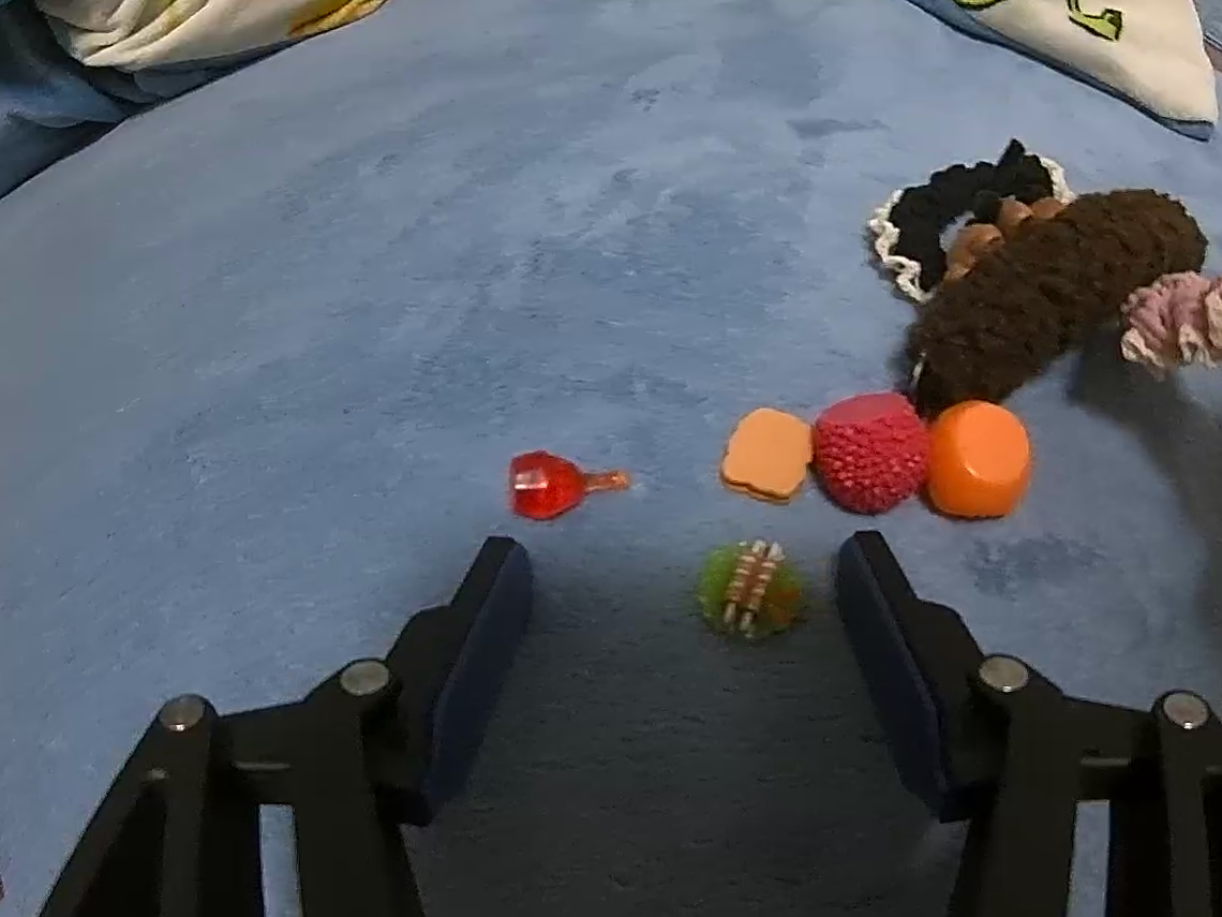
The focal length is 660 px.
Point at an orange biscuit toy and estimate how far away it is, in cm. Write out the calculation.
Location: (765, 457)
Edge pixels: (755, 497), (783, 410)
Size in the image = √((783 − 755)² + (497 − 410)²) = 91 px
Actual size ≈ 2.0 cm
Distance = focal length × actual size / size in the image = 660 × 2.0 / 91 = 14.5 cm
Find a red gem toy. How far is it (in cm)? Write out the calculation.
Location: (549, 486)
Edge pixels: (508, 485), (628, 485)
Size in the image = 628 − 508 = 120 px
Actual size ≈ 2.6 cm
Distance = focal length × actual size / size in the image = 660 × 2.6 / 120 = 14.3 cm
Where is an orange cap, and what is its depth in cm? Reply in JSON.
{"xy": [980, 459], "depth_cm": 12.4}
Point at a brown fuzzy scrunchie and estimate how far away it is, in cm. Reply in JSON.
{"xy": [1058, 301], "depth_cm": 13.4}
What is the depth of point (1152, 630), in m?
0.11
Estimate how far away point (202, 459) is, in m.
0.14
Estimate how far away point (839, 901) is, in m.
0.09
